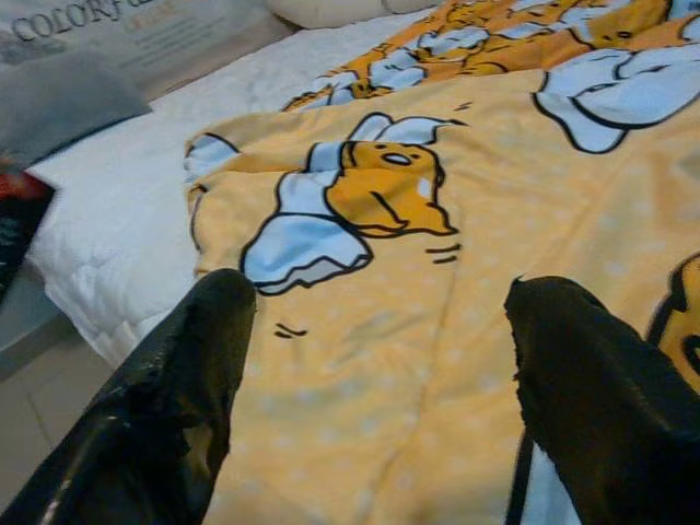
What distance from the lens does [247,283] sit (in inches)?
4.04

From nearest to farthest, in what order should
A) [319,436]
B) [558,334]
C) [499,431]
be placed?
[558,334]
[499,431]
[319,436]

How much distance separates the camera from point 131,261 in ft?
1.797

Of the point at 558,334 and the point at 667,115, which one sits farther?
the point at 667,115

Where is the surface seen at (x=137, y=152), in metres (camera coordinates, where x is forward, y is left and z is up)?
(0.911, 0.440, 0.222)

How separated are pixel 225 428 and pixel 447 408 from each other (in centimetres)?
17.6

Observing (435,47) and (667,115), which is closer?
(667,115)

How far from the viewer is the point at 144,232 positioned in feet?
1.926

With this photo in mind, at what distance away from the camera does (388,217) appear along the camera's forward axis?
396 millimetres

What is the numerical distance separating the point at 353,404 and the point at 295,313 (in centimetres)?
9.8

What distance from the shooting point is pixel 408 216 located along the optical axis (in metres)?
0.387

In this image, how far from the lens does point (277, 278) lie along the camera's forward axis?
0.371 metres

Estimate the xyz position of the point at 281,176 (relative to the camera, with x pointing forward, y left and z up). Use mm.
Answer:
(453, 70, 85)

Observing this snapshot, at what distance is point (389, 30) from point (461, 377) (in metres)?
1.110

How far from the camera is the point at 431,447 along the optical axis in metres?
0.216

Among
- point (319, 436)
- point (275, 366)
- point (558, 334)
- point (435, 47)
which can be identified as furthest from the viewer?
point (435, 47)

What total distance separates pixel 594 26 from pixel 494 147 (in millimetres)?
379

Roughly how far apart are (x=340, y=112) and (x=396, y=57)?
28.5 centimetres

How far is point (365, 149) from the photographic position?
454 millimetres

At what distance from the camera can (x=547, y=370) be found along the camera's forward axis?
0.085 meters

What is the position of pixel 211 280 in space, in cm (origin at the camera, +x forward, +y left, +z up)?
(9.2, 2.9, -0.4)

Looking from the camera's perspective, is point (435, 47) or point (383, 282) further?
point (435, 47)

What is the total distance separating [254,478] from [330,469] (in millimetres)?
44
